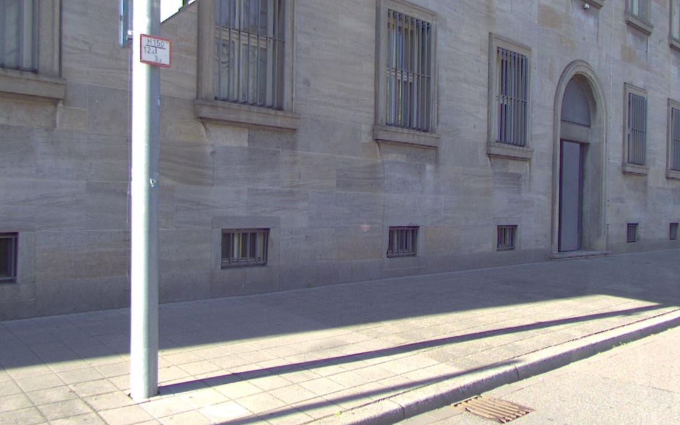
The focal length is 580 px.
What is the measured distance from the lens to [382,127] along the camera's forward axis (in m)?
9.77

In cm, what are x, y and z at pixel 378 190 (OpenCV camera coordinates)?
(63, -35, 989)

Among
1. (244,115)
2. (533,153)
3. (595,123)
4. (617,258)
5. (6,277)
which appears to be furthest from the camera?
(595,123)

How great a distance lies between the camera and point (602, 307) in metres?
8.34

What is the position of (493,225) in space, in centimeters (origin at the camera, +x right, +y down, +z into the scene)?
(317, 26, 1223)

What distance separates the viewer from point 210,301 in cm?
740

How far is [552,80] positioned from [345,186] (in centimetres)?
701

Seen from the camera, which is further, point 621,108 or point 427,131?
point 621,108

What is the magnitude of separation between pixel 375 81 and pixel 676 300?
5706mm

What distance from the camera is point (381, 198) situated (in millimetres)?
9952

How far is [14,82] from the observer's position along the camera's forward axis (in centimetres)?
599

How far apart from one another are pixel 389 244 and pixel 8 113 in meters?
6.21

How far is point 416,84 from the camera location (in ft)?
35.9

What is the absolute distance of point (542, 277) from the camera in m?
10.9

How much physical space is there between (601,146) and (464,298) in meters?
9.54

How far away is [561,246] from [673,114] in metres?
7.71

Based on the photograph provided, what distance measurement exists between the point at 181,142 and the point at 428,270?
534cm

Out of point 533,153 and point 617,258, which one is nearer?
point 533,153

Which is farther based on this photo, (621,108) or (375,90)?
(621,108)

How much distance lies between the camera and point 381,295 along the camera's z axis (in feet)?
27.3

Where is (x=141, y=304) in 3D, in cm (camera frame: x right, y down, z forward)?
(-242, 107, 701)

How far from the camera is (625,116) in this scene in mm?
16597

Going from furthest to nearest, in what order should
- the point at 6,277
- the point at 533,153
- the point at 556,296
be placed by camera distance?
1. the point at 533,153
2. the point at 556,296
3. the point at 6,277
